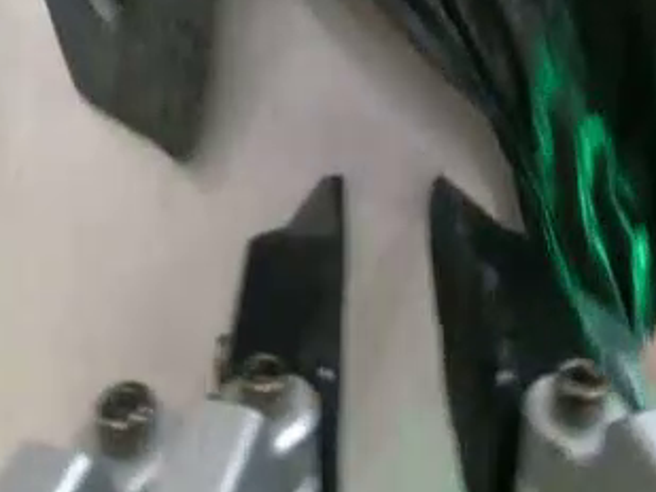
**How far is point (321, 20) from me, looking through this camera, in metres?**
0.125 metres

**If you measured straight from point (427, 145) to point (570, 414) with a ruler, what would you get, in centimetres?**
5.3 centimetres

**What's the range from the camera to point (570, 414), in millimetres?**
88 millimetres

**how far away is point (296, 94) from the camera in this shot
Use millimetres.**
131 millimetres

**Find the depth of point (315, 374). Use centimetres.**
9.5 centimetres

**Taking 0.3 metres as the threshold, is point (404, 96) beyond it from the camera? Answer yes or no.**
no

